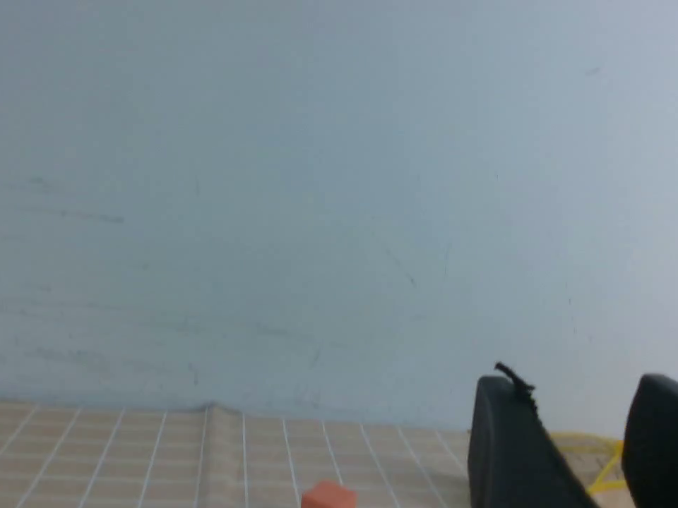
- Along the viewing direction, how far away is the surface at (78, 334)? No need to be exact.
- About 719 millimeters.
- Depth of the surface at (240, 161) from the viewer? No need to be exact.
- About 713 millimeters.
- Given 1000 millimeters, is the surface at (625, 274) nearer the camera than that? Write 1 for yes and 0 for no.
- 1
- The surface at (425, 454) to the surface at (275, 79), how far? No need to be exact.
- About 455 millimeters.
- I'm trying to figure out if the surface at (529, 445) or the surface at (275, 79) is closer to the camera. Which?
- The surface at (529, 445).
